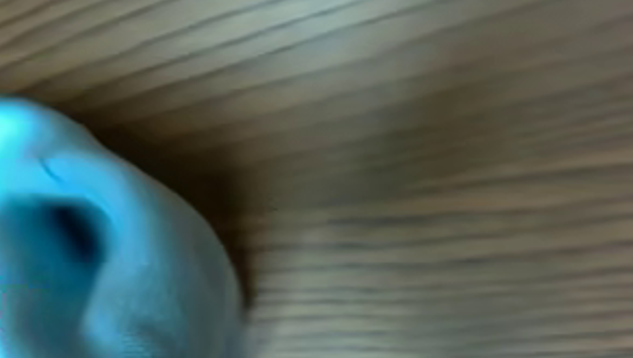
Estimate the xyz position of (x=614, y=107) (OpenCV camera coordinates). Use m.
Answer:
(0.094, -0.023, 0.247)

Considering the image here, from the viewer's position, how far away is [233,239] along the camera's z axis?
0.273m

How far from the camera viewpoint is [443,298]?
0.270m

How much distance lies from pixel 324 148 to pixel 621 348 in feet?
0.404

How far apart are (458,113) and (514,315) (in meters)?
0.076

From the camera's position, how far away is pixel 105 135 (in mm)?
266

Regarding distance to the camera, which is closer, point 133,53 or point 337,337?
point 133,53

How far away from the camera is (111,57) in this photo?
258mm

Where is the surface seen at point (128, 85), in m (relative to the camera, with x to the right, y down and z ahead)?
(-0.072, -0.036, 0.261)

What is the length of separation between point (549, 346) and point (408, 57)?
11.5 centimetres

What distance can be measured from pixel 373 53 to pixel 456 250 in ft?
0.250

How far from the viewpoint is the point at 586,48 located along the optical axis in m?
0.243

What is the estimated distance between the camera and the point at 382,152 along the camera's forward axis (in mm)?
258

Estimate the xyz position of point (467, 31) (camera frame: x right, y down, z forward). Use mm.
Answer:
(48, -49, 245)

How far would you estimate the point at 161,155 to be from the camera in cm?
26.6

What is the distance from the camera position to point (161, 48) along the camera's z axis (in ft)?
0.839

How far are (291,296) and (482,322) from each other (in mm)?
69

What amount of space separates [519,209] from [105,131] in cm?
15.3

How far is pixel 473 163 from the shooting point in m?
0.256

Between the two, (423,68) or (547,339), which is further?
(547,339)
